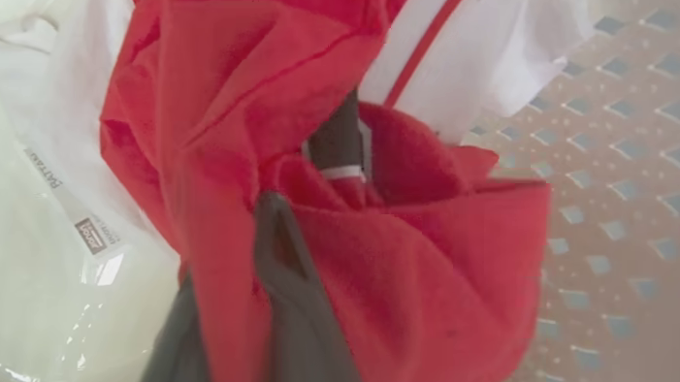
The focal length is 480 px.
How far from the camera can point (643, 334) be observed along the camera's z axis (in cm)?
15.4

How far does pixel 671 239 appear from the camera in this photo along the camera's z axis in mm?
160

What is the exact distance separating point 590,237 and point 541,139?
4.2cm

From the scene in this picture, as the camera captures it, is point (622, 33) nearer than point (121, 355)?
Yes

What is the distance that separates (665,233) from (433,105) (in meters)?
0.082

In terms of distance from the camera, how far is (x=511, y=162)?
21.2 cm

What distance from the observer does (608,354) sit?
0.511 feet

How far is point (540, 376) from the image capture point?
0.524 feet

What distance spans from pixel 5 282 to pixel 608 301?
239mm

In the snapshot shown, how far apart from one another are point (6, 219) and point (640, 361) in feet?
0.791

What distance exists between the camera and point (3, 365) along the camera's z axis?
0.192 meters

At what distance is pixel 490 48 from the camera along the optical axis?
0.594ft

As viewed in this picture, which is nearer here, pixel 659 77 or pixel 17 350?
pixel 659 77

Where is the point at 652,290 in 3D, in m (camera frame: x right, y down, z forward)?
(0.093, 0.030, 0.160)

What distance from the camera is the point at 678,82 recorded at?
149mm

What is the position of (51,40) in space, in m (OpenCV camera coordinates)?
(-0.114, -0.060, 0.174)

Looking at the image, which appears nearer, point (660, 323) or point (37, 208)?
point (660, 323)

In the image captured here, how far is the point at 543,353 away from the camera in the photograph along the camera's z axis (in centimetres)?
16.6

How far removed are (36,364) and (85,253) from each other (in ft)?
0.181

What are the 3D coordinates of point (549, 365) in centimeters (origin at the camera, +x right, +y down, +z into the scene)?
(6.4, 5.4, 16.2)

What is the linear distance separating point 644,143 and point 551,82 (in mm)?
39
